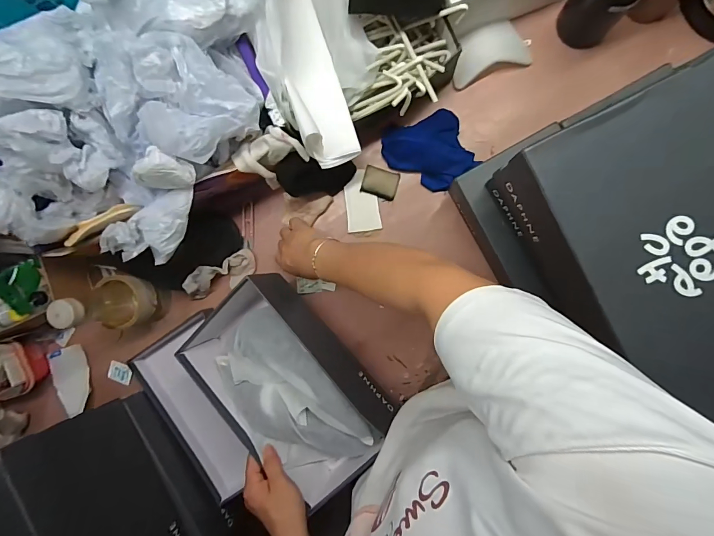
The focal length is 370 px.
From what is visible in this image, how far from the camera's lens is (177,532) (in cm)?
56.5

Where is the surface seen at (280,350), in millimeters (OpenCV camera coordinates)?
(-108, 116, 528)

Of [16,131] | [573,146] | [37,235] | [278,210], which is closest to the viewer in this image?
[573,146]

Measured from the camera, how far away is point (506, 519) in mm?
202

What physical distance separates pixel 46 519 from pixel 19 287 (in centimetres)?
35.4

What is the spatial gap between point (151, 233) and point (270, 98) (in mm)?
243

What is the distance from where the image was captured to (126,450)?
541 mm

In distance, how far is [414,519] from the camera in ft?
0.850

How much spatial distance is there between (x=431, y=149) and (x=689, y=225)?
0.364m

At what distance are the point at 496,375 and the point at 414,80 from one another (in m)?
0.428

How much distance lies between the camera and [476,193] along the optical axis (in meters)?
0.520

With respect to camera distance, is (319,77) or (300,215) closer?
(319,77)

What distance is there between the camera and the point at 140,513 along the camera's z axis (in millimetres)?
518

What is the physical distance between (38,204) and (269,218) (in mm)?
312

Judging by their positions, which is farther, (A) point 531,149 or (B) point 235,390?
(B) point 235,390

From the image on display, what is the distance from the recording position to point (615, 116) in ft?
1.085

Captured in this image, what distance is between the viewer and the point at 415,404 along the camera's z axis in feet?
1.633

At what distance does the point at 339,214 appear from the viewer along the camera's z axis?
640mm

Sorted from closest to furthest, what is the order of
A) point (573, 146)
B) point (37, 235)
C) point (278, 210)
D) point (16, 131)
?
point (573, 146), point (16, 131), point (37, 235), point (278, 210)

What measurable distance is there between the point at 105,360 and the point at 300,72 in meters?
0.606

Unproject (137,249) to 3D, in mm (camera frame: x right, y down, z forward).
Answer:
(-297, -26, 511)

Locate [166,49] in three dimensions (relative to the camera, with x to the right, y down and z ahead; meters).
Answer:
(-0.212, -0.244, 0.417)

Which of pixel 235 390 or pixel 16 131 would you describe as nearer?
pixel 16 131
